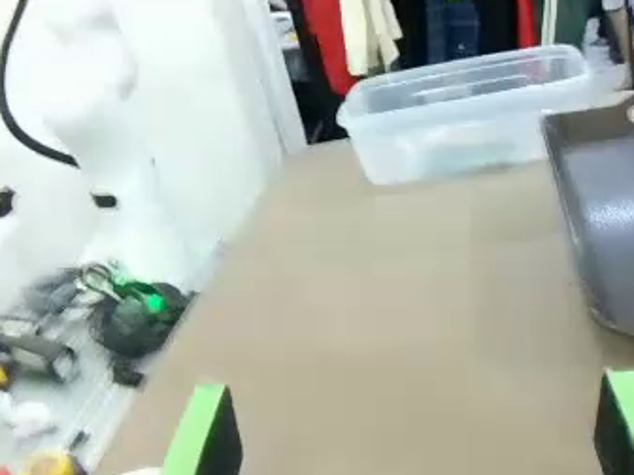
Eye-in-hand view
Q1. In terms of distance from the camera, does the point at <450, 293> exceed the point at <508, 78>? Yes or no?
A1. no

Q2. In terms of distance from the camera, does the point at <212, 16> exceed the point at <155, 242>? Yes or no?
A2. yes

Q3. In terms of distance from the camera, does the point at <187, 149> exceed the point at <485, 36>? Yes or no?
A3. yes

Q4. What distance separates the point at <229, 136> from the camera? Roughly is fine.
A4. 7 feet

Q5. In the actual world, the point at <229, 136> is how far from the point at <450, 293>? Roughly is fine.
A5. 5 feet

